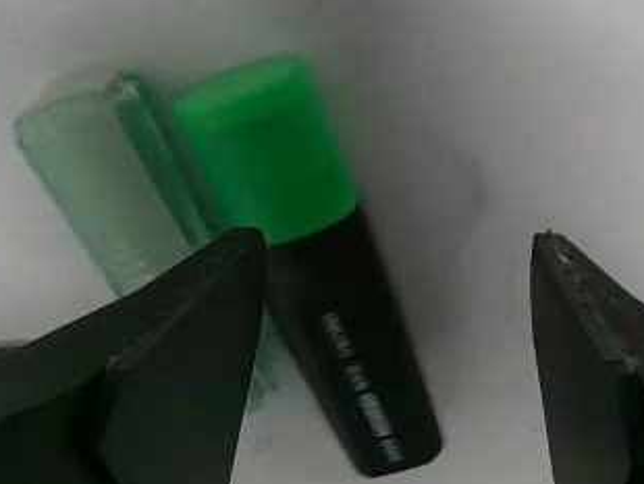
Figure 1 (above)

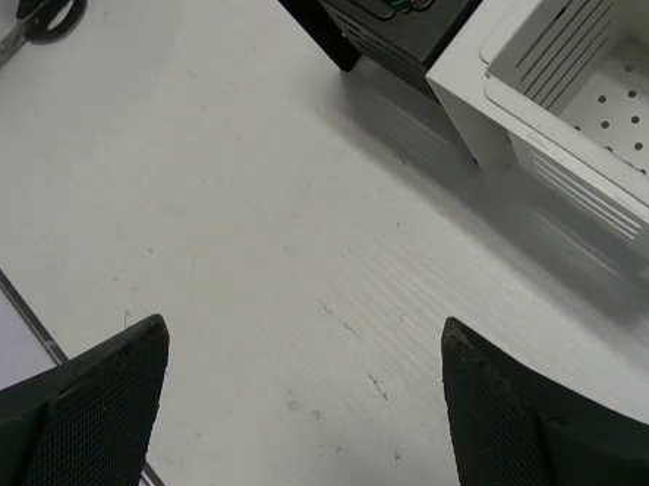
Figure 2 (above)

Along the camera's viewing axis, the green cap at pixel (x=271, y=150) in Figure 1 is 0.154 m out.
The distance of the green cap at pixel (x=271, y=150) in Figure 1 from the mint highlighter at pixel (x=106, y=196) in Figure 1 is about 0.036 m.
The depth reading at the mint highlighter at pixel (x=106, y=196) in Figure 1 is 0.167 m.
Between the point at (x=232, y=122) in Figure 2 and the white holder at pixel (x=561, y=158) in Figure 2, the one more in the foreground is the white holder at pixel (x=561, y=158) in Figure 2.
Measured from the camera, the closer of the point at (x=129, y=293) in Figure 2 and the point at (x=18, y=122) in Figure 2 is the point at (x=129, y=293) in Figure 2.
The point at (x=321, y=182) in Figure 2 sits 0.340 m from the camera.
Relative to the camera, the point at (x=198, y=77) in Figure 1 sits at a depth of 0.164 m.
